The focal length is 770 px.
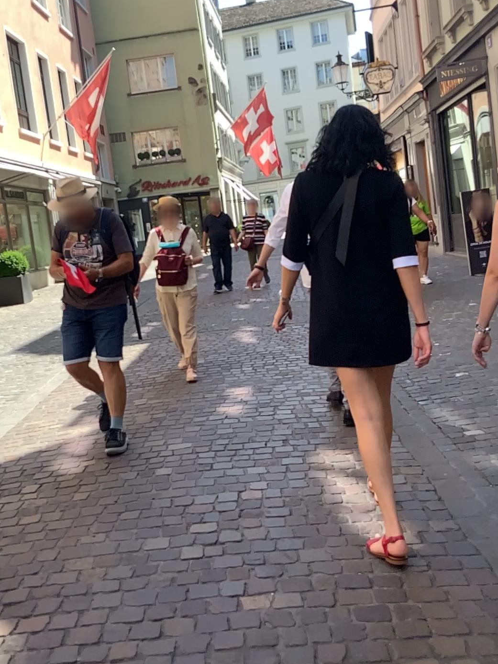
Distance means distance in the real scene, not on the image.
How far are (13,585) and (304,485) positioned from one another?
4.55ft

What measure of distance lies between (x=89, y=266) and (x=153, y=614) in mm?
2219

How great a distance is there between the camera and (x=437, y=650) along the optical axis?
2290 millimetres

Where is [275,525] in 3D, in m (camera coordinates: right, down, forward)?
(0.11, 0.80, 3.24)

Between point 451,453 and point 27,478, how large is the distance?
7.35 feet

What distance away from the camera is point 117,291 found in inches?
178

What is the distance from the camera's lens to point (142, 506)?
3.57 meters

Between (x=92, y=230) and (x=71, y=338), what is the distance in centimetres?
64

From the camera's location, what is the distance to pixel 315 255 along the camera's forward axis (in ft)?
9.62

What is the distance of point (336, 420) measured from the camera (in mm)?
4623

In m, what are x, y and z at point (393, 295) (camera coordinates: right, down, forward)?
(0.54, -0.14, 2.90)

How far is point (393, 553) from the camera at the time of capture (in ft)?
9.17

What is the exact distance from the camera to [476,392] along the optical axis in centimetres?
502

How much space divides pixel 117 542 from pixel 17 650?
2.55 ft

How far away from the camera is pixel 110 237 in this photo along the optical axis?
4407 mm

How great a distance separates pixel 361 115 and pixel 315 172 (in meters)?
0.28

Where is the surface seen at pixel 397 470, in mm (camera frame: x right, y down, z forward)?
(709, 663, 3745)

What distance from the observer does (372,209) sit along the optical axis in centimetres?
286
